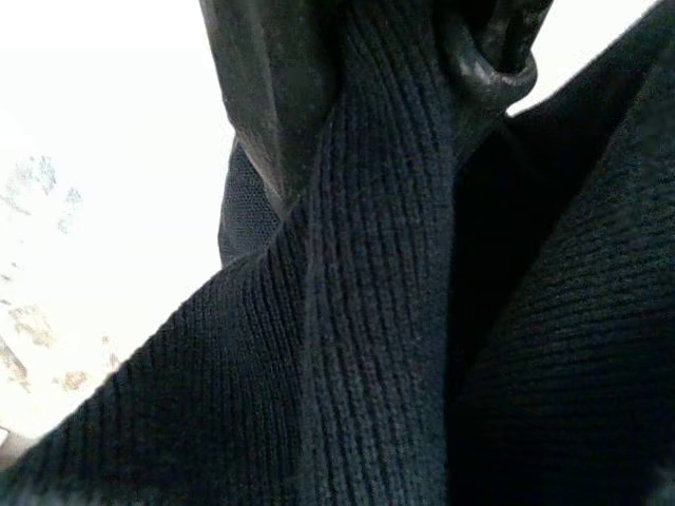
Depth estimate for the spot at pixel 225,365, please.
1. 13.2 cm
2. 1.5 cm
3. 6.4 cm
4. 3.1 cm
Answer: 3. 6.4 cm
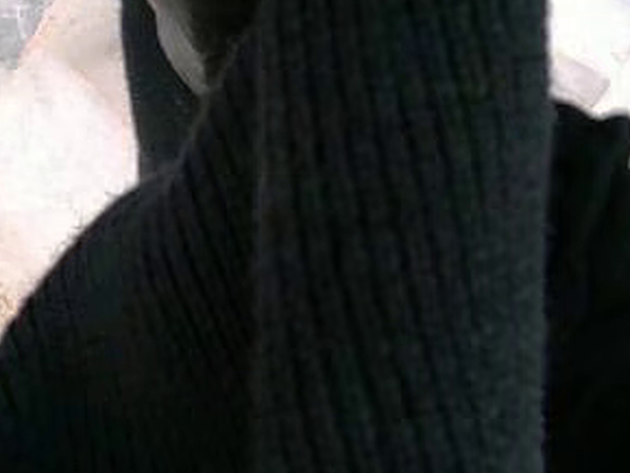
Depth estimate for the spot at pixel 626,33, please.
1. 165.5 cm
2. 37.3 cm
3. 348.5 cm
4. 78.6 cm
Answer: 4. 78.6 cm
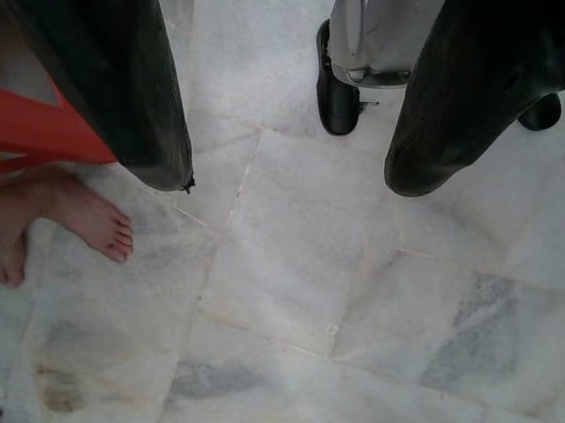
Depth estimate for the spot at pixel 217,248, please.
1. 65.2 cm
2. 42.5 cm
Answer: 1. 65.2 cm
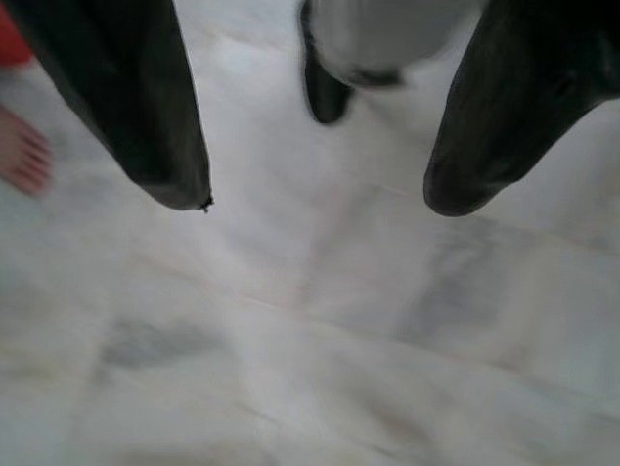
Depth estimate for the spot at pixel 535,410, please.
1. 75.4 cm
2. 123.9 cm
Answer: 1. 75.4 cm
